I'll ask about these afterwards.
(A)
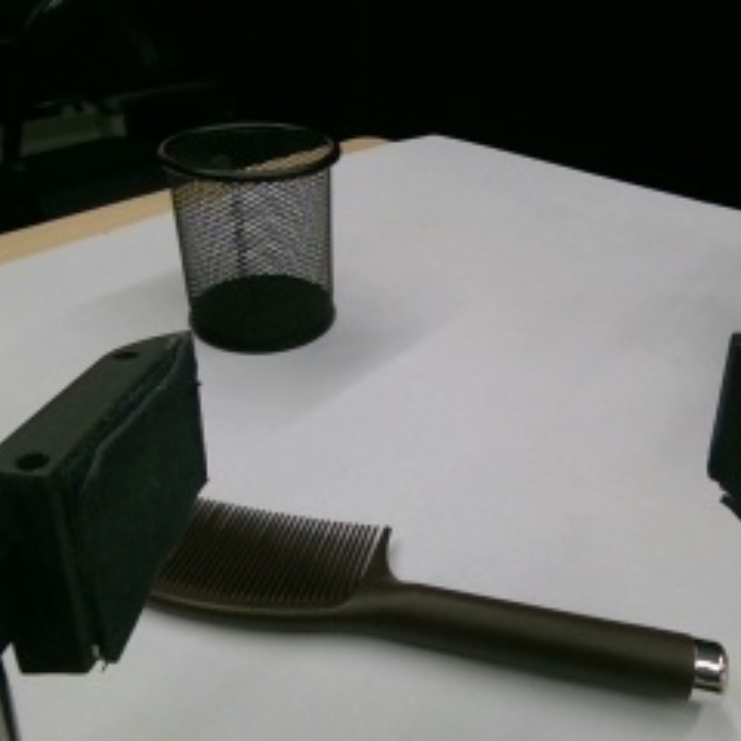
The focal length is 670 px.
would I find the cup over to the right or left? Left
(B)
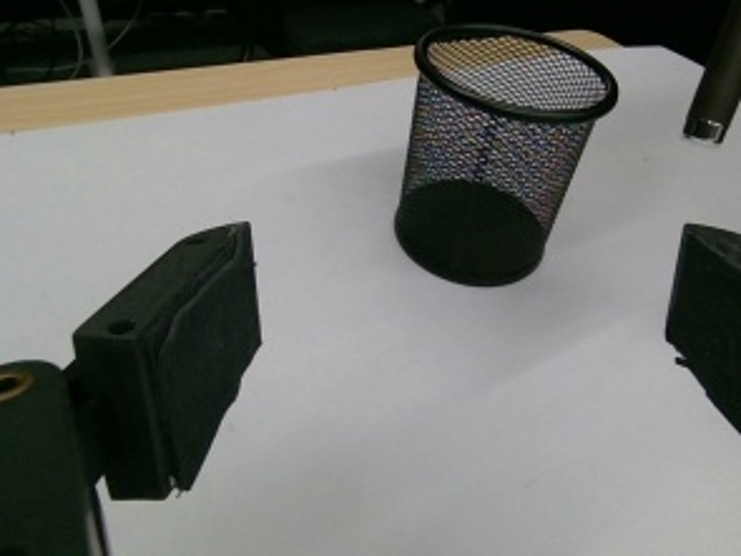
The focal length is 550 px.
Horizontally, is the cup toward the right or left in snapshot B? Right
